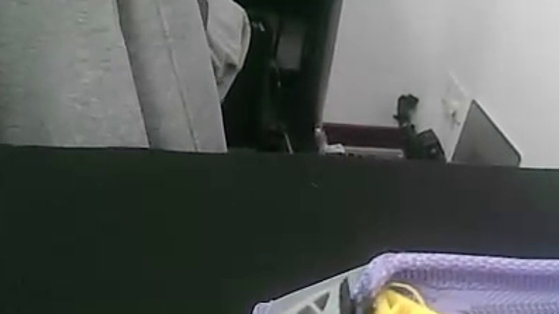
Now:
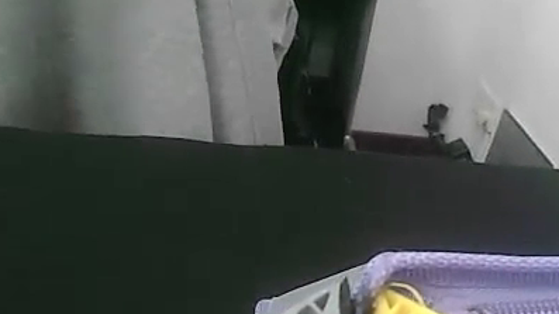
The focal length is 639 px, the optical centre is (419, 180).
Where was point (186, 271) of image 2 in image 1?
[158, 278]
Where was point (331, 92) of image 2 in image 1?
[301, 85]
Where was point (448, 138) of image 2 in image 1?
[418, 129]
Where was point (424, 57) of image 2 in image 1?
[392, 49]
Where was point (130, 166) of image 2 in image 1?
[100, 177]
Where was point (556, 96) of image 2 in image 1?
[522, 87]
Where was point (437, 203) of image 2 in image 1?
[398, 203]
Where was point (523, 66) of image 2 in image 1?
[489, 58]
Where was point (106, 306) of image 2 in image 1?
out of view
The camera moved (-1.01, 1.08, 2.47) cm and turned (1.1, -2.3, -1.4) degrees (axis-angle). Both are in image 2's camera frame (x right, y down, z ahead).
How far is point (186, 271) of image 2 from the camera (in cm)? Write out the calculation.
In image 1: (158, 278)
Lens distortion: small
Without the rotation = (158, 278) rotated by (-1.1, 2.3, 1.4) degrees = (184, 283)
Parallax in y = 283 - 271 = 12 px
Pixels from centre = 283 - 180 = 103 px
Depth = (focal length * move down - pixels from centre * move ahead) / parallax = (639 * 1.08 - 103 * 2.47) / 12 = (690.12 - 254.41) / 12 = 435.71 / 12 = 36.3 cm
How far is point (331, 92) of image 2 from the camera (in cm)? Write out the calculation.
In image 1: (301, 85)
Lens distortion: small
Without the rotation = (301, 85) rotated by (-1.1, 2.3, 1.4) degrees = (330, 96)
Parallax in y = 96 - 92 = 4 px, too small to triangulate
Depth: about 215.9 cm
